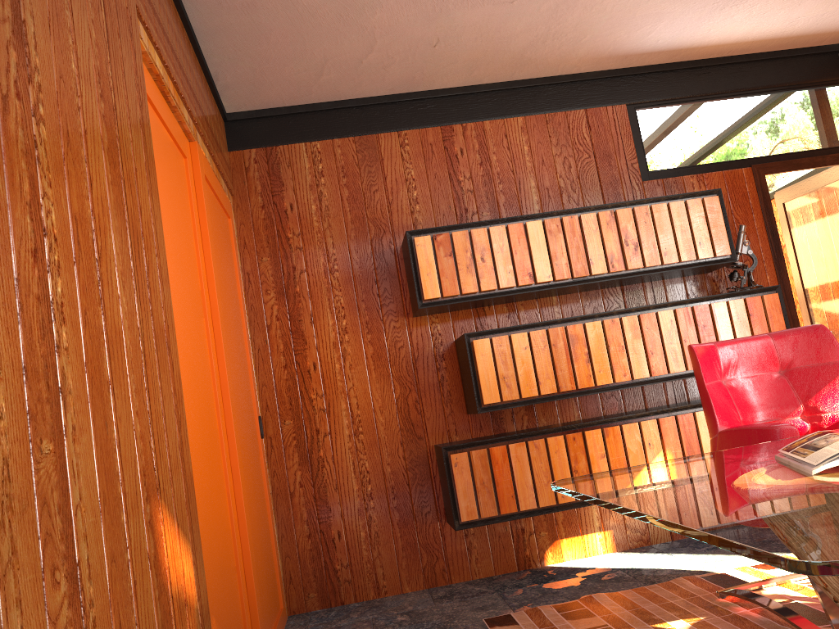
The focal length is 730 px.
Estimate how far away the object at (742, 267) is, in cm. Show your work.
Edges: (739, 225), (745, 288)
Real span ≈ 33.2 cm
Span in pixels = √((745 - 739)² + (288 - 225)²) = 63 px
Depth = focal length · real span / span in pixels = 730 · 33.2 / 63 = 384.7 cm
